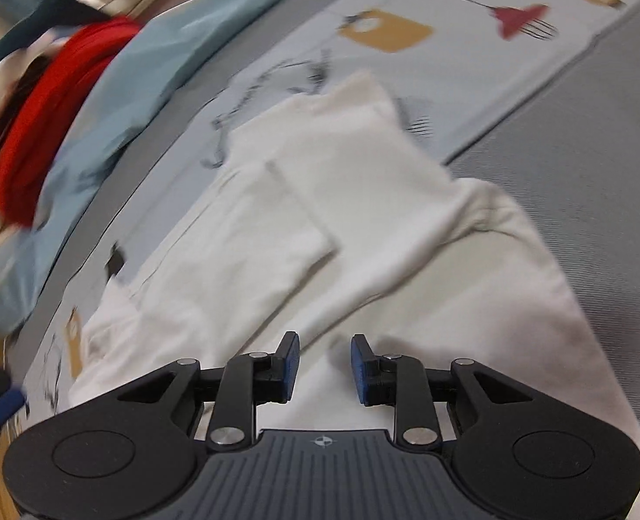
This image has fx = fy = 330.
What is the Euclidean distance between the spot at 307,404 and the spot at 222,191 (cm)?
21.8 cm
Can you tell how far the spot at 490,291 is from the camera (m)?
0.163 m
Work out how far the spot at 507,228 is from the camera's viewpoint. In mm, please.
167 mm
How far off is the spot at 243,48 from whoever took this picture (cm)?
41.9 cm
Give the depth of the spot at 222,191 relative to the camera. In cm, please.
31.1 cm
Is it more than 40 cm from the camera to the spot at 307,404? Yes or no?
No
